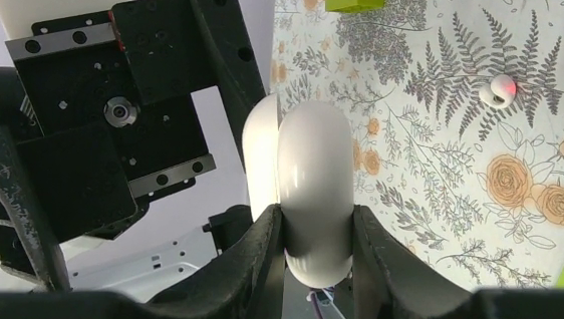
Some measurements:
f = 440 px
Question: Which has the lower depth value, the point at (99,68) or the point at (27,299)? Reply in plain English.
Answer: The point at (27,299), it seems.

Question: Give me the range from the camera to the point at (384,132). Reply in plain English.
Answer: Around 44.2 centimeters.

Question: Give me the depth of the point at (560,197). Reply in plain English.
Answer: It's about 26.9 centimeters away.

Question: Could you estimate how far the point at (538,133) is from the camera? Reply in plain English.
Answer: Depth: 28.0 centimeters.

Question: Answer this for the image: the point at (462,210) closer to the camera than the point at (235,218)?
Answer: Yes

